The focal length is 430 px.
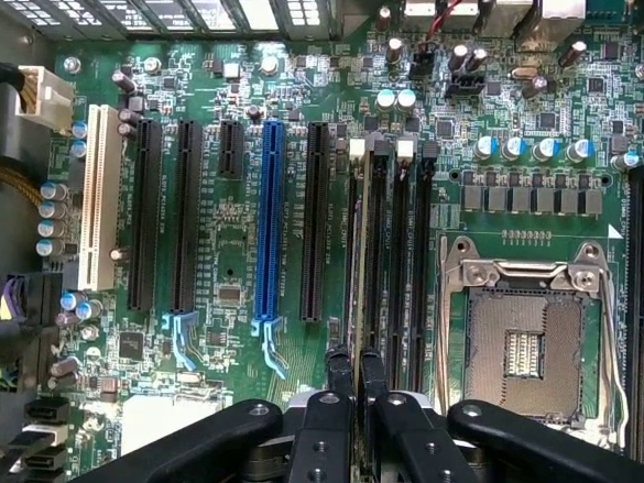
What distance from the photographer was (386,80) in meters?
0.20

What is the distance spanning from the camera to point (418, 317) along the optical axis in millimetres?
194

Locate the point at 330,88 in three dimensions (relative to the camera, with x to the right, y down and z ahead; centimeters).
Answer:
(0.4, -7.2, 20.4)

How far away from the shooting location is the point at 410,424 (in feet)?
0.31

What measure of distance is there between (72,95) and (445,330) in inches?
8.30

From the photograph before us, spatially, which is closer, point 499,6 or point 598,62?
point 499,6

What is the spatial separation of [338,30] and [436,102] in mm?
56

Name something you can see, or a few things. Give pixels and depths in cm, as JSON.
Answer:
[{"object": "motherboard", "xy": [221, 262], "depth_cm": 20.5}, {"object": "CPU socket", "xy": [523, 343], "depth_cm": 19.1}]

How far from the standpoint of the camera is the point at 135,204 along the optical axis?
0.652 feet

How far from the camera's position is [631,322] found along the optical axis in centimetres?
18.6

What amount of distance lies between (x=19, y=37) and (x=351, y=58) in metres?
0.16

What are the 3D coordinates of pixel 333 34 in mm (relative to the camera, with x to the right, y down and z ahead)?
(5, -97, 202)

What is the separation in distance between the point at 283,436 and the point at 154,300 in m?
0.13

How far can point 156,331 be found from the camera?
20.7 centimetres

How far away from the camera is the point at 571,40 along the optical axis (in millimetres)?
196

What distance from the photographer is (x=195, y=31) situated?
0.20m

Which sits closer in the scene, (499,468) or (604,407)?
(499,468)

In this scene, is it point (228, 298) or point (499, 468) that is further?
point (228, 298)
